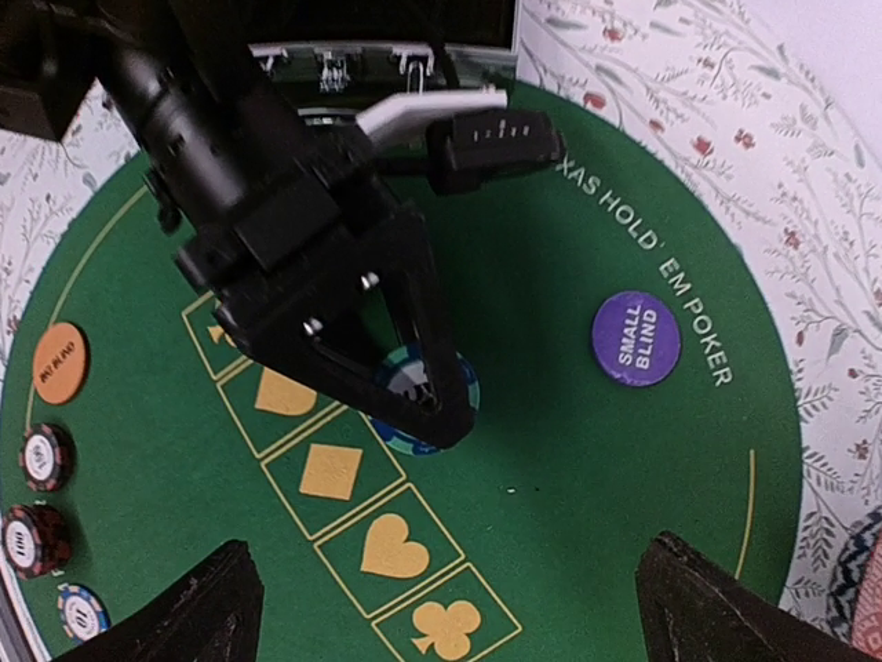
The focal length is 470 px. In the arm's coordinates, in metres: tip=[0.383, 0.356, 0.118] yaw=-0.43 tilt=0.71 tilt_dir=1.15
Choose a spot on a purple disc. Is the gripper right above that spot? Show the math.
Purple disc: at (636, 334)
Where the gripper would land: (450, 512)
Gap right in the image ≈ 0.091 m
Gap up in the image ≈ 0.077 m
Image right, in the arm's axes = (cos(yaw), sin(yaw)) = (cos(-0.43), sin(-0.43)) = (0.909, -0.417)
Image up, in the arm's axes = (-sin(yaw), cos(yaw)) = (0.417, 0.909)
Move = gap right * image right + gap up * image up = 0.091 * (0.909, -0.417) + 0.077 * (0.417, 0.909) = (0.115, 0.032) m
Target = tip + move = (0.383, 0.356) + (0.115, 0.032) = (0.498, 0.388) m
Length of the move = sqrt(0.115^2 + 0.032^2) = 0.119 m
Lined up (within 0.02 m)? 0.119 >= 0.02, so no
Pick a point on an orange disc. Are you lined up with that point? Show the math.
Orange disc: at (62, 352)
Where the gripper would land: (450, 512)
Gap right in the image ≈ -0.227 m
Gap up in the image ≈ 0.074 m
Image right, in the arm's axes = (cos(yaw), sin(yaw)) = (cos(-0.43), sin(-0.43)) = (0.909, -0.417)
Image up, in the arm's axes = (-sin(yaw), cos(yaw)) = (0.417, 0.909)
Move = gap right * image right + gap up * image up = -0.227 * (0.909, -0.417) + 0.074 * (0.417, 0.909) = (-0.175, 0.162) m
Target = tip + move = (0.383, 0.356) + (-0.175, 0.162) = (0.208, 0.518) m
Length of the move = sqrt((-0.175)^2 + 0.162^2) = 0.238 m
Lined up (within 0.02 m)? 0.238 >= 0.02, so no
